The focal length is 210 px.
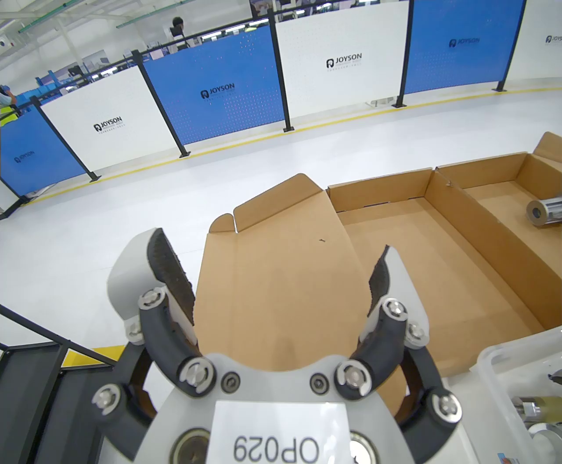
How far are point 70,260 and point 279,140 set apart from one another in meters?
2.358

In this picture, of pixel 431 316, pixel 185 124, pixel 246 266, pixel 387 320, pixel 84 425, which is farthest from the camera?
pixel 185 124

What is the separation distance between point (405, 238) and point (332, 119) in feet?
9.069

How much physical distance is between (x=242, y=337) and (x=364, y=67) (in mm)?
3081

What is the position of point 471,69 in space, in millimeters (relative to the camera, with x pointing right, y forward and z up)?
(2451, 2311, 2076)

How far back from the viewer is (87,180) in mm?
2771

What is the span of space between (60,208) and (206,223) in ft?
7.106

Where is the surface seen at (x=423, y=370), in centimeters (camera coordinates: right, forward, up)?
(5.4, 7.2, -4.8)

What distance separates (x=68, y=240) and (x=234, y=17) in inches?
140.00

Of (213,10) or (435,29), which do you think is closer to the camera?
(435,29)

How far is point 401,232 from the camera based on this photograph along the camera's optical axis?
37.8 cm

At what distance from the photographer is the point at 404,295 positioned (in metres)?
0.090

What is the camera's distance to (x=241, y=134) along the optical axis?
9.089 ft

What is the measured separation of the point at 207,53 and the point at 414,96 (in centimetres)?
257.0

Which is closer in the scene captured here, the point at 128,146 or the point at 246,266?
the point at 246,266

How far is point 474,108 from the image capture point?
86.31 inches

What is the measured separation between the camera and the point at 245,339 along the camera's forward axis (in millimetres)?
278

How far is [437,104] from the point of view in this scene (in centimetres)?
241.9

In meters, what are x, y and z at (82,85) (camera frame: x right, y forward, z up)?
(-2.133, 2.145, 1.695)

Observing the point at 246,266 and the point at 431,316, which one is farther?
the point at 246,266

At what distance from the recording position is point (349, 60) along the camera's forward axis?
2240 millimetres

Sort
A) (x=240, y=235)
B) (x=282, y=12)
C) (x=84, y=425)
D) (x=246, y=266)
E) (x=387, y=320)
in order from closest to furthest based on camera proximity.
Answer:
(x=387, y=320), (x=246, y=266), (x=240, y=235), (x=84, y=425), (x=282, y=12)

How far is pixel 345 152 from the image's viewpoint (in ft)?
6.579
